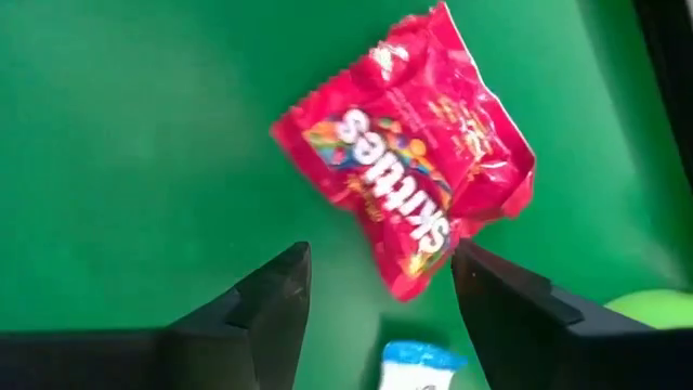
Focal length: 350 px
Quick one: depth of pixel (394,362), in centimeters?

Around 13.6 centimeters

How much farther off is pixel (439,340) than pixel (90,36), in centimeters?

Around 3.9 centimeters

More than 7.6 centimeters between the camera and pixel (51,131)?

Yes

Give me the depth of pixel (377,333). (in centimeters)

Around 14.1 centimeters

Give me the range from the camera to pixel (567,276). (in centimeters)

Around 15.0 centimeters

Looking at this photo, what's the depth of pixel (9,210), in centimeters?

Around 11.3 centimeters

